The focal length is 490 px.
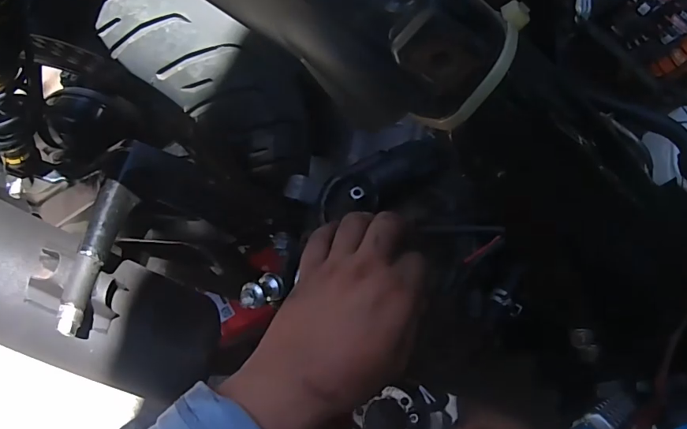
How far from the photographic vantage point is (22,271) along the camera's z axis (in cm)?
29.1

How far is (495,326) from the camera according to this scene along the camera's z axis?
37.4cm

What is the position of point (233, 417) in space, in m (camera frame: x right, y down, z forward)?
(-0.057, 0.100, 0.224)

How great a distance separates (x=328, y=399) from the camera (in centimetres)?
25.3

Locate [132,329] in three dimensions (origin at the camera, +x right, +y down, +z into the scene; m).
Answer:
(-0.165, 0.083, 0.345)

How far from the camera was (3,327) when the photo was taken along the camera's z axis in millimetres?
291

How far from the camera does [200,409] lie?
22.9 cm

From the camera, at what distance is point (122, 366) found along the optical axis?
0.343 m

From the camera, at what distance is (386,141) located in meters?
0.410

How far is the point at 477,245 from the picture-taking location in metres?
0.379

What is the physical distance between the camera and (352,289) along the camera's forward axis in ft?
0.932
